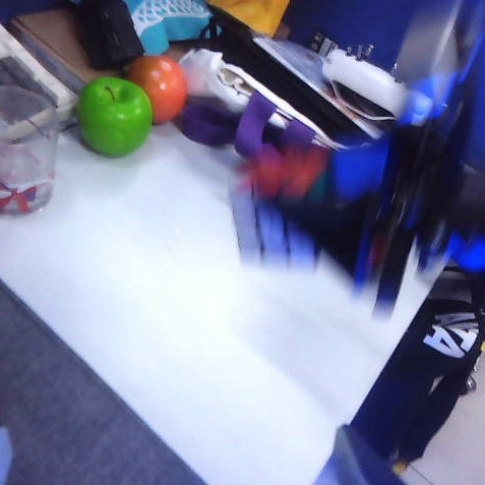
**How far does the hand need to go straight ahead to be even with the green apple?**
41.4 centimetres

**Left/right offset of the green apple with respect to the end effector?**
9.6 centimetres to the left

